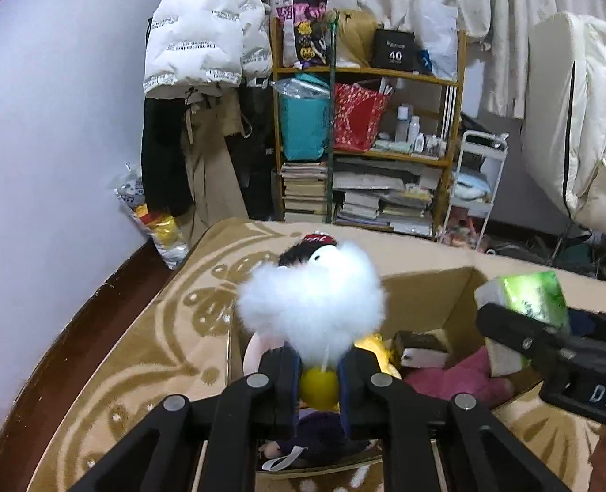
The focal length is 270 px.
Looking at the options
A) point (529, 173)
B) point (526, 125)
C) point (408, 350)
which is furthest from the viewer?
point (529, 173)

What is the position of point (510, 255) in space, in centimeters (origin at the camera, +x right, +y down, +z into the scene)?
(99.9, 3.5, 103.9)

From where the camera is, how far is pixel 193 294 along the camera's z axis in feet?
1.310

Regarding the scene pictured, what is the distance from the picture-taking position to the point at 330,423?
0.421 feet

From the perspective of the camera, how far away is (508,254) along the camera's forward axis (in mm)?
1050

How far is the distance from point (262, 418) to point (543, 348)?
115 mm

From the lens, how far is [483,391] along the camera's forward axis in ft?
0.549

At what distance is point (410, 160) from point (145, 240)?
1.209 meters

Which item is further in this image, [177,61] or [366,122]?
[366,122]

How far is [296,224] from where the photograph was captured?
22.17 inches

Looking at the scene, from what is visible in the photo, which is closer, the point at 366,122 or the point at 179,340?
the point at 179,340

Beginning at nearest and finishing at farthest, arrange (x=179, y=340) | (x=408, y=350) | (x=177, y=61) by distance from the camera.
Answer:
1. (x=408, y=350)
2. (x=179, y=340)
3. (x=177, y=61)

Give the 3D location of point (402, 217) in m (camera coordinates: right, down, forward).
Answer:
(0.426, -0.128, 1.119)

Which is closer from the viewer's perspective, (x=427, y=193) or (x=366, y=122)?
(x=366, y=122)

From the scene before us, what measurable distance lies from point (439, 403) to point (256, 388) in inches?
2.24

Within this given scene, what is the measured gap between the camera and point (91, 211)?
81.1 cm

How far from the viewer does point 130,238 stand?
1.047 m

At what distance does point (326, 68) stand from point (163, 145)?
62.9 centimetres

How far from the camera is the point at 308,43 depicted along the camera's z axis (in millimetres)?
779

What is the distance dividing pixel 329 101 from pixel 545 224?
1380 mm

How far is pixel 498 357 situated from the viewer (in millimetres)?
109

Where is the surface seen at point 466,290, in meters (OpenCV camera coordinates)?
(0.179, 0.048, 0.258)

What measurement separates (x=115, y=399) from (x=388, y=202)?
1.117m
